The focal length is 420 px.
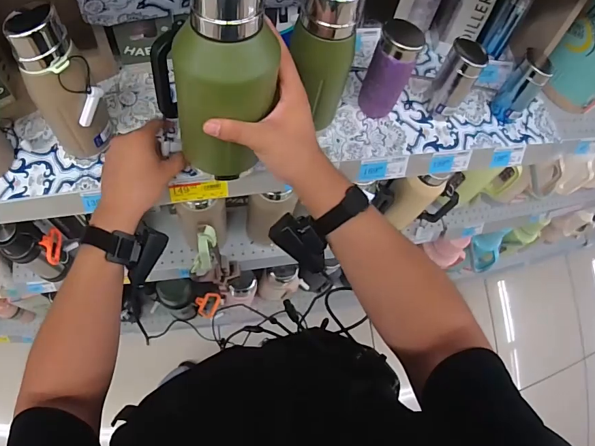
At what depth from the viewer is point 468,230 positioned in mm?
1141

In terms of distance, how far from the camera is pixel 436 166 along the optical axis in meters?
0.632

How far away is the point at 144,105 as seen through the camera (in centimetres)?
56.1

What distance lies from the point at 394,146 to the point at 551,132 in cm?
33.9

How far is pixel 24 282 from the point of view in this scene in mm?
901

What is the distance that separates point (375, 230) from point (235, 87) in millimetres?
202

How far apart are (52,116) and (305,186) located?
30.7 centimetres

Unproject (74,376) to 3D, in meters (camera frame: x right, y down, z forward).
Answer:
(-0.219, 0.162, 0.363)

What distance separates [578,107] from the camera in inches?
25.77

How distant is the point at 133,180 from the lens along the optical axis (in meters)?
0.447

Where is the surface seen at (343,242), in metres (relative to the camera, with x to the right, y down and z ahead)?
(0.049, 0.021, 0.444)

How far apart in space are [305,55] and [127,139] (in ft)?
0.756

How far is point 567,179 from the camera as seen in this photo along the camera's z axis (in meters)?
1.005

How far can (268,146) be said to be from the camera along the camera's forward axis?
0.405 m

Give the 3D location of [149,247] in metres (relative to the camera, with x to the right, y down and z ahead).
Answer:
(-0.173, 0.030, 0.471)

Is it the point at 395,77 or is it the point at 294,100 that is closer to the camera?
the point at 294,100

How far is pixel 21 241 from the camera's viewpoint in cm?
70.1

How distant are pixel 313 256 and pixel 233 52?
8.89 inches

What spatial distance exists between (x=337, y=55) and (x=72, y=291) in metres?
0.391
